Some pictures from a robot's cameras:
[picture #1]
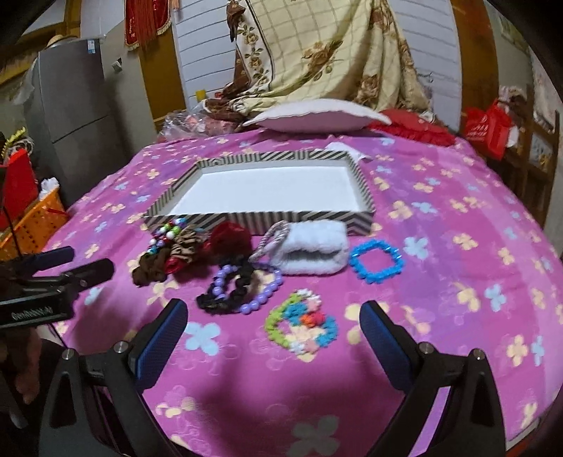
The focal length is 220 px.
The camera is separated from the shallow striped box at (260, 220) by 25.1 centimetres.
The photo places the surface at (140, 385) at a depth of 5.6 centimetres.
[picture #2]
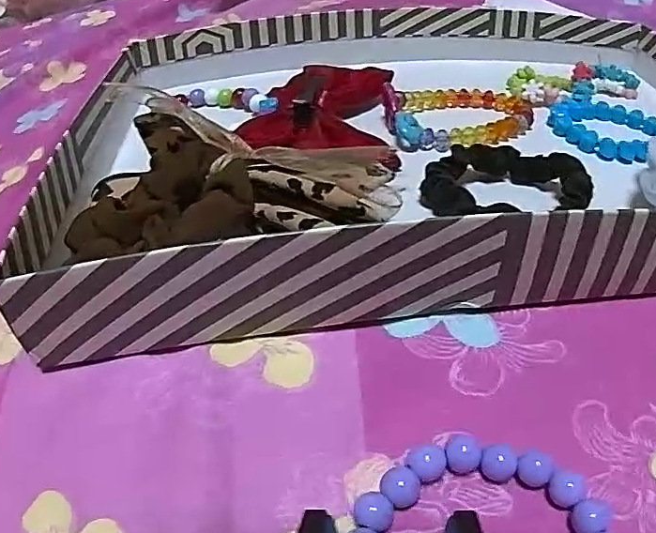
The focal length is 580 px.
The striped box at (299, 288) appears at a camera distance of 15.9 centimetres.
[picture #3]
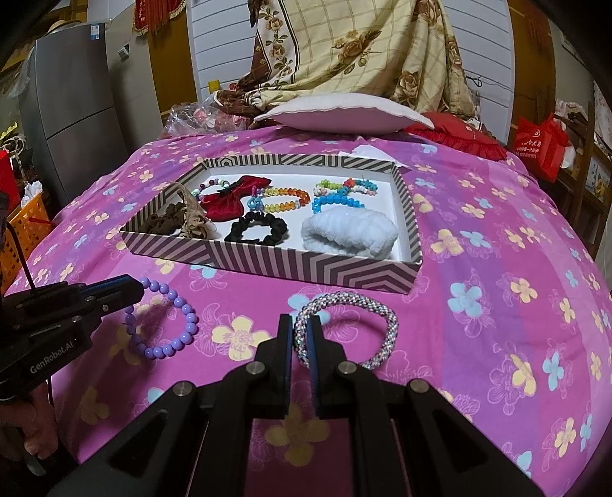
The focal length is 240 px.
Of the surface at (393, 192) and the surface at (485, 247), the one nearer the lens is the surface at (485, 247).
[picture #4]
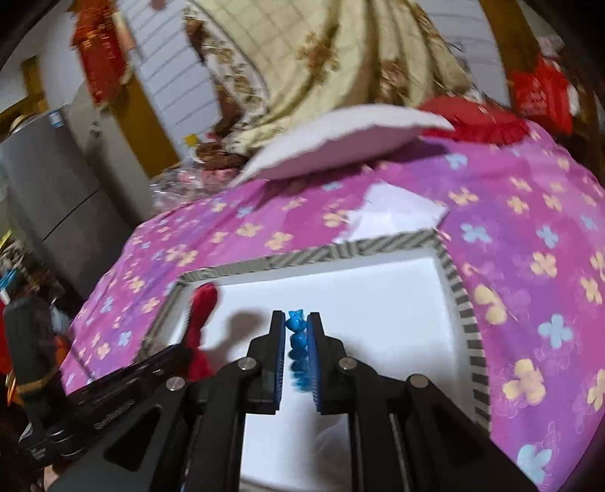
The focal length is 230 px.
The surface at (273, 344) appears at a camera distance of 9.0 centimetres.
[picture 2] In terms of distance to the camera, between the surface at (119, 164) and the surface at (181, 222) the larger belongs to the surface at (119, 164).
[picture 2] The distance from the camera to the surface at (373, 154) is 18.4 centimetres.
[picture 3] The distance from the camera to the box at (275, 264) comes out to 19.4 centimetres.
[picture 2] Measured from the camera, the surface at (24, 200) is 25.4 centimetres away.
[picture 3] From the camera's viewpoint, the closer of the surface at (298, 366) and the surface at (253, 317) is the surface at (298, 366).
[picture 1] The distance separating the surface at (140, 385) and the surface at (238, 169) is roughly 45.1 centimetres.
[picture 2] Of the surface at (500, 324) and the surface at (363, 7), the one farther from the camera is the surface at (363, 7).
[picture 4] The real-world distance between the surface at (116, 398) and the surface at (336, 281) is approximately 21.9 centimetres.
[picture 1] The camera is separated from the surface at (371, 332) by 9.4 centimetres.
